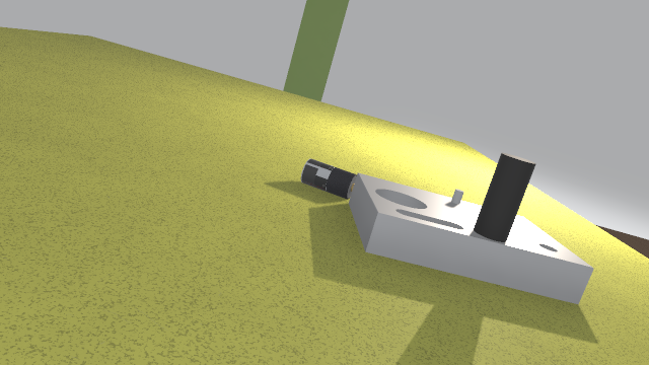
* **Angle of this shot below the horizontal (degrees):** 13°
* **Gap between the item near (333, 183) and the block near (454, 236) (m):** 0.004 meters
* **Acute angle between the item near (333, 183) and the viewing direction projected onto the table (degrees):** 73°
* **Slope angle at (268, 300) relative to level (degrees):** 0°
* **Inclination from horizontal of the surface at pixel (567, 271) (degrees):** 90°
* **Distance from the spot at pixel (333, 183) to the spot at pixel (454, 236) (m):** 0.154 meters
